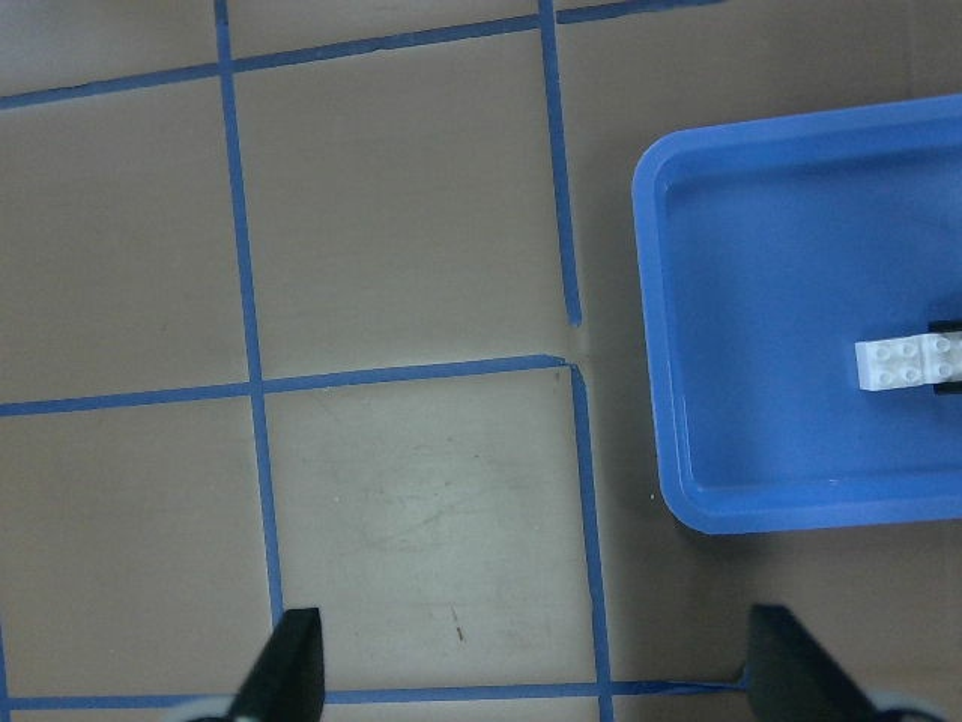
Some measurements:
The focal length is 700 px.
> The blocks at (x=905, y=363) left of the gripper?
no
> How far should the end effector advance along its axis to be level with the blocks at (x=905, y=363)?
Measured along the approach axis, the fingertips are short of the blocks at (x=905, y=363) by 11.7in.
